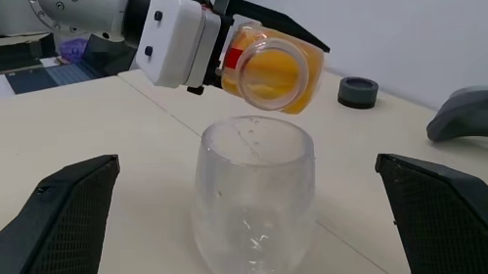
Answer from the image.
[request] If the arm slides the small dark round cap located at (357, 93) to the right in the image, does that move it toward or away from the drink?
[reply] away from
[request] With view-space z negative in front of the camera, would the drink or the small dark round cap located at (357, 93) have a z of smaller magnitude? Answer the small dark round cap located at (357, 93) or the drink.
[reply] the drink
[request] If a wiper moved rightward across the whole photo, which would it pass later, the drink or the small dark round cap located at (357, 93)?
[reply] the small dark round cap
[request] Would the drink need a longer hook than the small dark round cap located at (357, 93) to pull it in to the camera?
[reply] no
